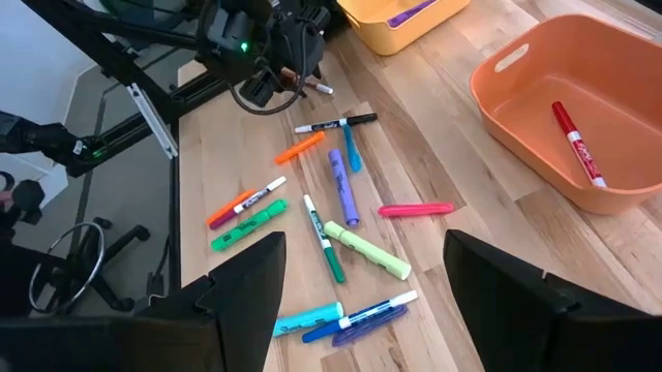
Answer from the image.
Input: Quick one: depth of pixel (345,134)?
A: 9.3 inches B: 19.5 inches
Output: B
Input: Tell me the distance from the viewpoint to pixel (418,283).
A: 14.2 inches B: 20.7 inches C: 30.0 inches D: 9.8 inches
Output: A
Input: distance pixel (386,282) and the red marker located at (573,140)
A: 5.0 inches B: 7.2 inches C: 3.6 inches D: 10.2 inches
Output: D
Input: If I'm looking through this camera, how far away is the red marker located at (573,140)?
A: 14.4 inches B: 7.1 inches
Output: A
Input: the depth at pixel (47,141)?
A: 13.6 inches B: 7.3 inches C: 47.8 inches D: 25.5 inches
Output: D
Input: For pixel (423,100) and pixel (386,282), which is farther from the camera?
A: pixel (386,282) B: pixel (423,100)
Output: B
